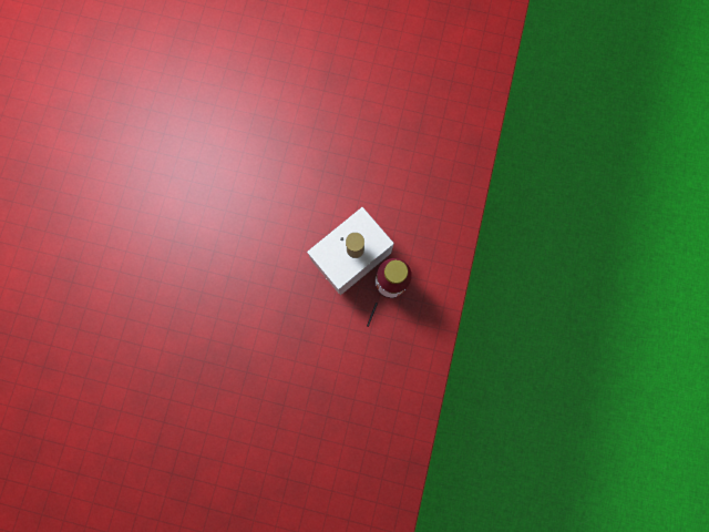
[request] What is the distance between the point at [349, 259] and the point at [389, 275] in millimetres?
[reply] 71 mm
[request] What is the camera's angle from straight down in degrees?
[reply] 9°
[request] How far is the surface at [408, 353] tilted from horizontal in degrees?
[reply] 0°
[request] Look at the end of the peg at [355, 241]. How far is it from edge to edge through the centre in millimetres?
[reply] 25 mm
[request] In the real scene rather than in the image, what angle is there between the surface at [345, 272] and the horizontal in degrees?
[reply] 0°
